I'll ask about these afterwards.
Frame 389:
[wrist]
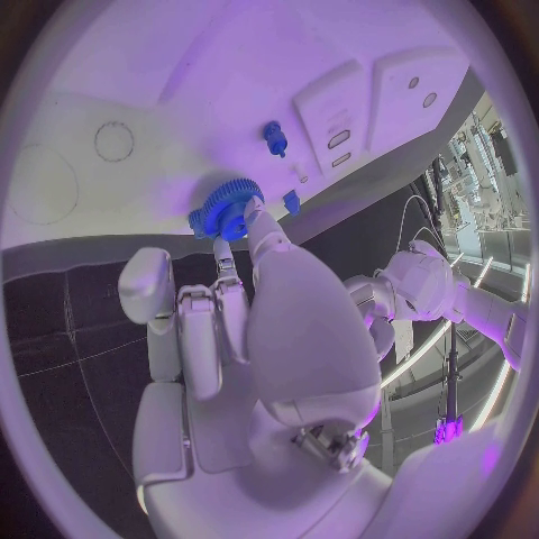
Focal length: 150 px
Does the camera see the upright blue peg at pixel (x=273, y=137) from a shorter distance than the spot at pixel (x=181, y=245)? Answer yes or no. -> Yes
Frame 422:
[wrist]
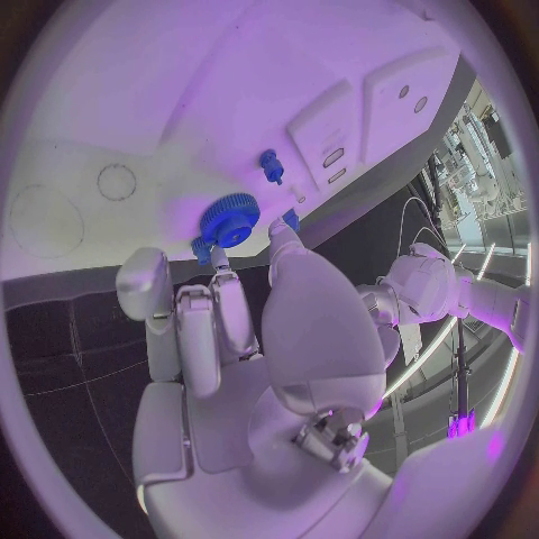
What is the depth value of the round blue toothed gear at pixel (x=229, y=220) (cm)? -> 12.9
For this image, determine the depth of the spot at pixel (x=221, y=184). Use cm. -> 10.8
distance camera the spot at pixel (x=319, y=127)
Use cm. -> 8.6
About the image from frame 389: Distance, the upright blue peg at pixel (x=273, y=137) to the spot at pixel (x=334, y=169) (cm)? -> 11.0
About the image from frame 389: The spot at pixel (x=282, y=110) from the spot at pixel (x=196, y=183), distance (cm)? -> 8.2
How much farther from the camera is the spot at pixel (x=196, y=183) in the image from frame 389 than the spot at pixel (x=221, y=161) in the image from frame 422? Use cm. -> 2.3
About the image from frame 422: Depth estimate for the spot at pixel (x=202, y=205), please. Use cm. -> 11.6
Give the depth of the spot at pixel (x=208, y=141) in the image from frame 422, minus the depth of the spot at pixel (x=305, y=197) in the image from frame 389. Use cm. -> -16.0
